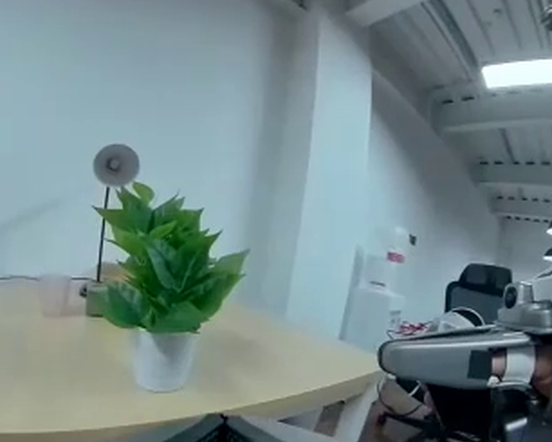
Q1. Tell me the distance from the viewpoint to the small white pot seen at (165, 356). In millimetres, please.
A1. 293 millimetres.

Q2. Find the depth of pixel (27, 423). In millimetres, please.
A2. 152 millimetres.

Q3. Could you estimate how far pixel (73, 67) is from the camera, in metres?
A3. 0.92 metres.

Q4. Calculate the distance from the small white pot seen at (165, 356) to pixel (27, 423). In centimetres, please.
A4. 18 centimetres.

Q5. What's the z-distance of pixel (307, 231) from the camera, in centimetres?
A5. 140 centimetres.

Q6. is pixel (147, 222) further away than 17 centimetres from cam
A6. Yes.

